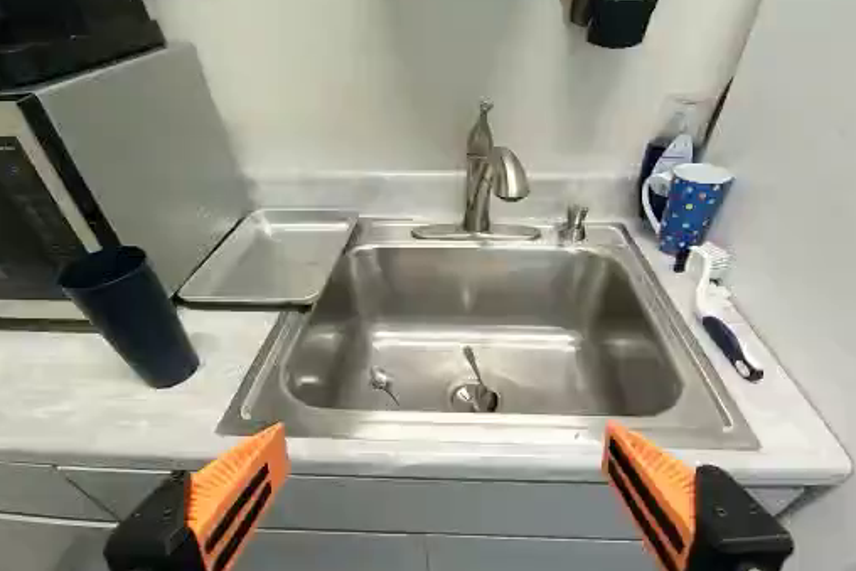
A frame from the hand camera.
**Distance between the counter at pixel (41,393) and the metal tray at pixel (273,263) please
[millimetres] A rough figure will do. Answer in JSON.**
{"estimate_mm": 373}

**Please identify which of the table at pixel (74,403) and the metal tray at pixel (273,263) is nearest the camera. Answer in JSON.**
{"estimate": "table"}

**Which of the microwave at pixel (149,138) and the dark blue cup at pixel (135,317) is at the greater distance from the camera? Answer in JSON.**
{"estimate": "microwave"}

